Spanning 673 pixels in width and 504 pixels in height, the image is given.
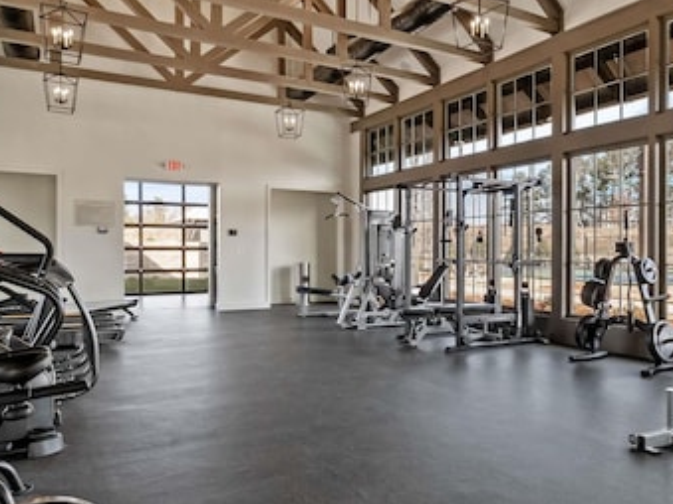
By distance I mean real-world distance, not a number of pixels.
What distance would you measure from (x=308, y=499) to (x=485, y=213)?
628cm

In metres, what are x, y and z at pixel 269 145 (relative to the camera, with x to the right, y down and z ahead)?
(-1.25, -2.10, 11.73)

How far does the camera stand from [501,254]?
8787 mm

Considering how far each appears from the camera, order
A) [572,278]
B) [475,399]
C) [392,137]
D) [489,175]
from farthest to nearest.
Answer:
[392,137]
[489,175]
[572,278]
[475,399]

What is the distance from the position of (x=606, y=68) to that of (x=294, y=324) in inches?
226

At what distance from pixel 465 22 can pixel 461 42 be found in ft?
2.34

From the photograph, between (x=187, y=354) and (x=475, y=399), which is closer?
(x=475, y=399)

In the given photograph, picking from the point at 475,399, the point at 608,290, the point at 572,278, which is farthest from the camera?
the point at 572,278

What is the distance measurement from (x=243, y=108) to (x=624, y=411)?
925 cm

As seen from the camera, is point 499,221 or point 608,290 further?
point 499,221

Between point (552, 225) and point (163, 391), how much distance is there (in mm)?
4941

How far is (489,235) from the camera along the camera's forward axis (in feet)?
27.2

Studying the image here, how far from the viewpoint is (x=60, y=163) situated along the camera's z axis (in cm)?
1028

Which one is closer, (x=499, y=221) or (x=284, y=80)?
(x=499, y=221)

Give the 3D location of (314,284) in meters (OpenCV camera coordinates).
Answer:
(-0.39, 0.67, 12.57)

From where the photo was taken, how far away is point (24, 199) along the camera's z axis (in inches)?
416

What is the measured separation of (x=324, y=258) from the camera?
12.8 meters

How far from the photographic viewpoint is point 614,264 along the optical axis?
5.78 metres

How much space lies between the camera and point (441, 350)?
6856 millimetres

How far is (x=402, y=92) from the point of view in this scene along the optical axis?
10.8 m

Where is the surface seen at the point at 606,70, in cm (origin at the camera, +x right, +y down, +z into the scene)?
(323, -217, 656)

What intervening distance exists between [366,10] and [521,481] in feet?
28.5

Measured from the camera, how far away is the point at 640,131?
601 cm
